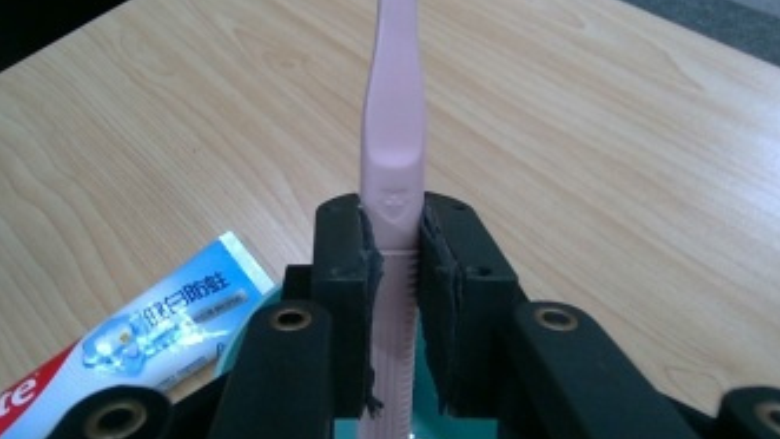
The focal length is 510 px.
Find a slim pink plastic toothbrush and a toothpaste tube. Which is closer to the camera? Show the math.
Slim pink plastic toothbrush: pixel (392, 142), depth ≈ 9.0 cm
Toothpaste tube: pixel (177, 324), depth ≈ 23.8 cm
Comparison: 9.0 < 23.8
Answer: slim pink plastic toothbrush
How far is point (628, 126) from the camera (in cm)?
30.0
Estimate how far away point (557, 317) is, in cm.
7.2
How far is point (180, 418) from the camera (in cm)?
6.1
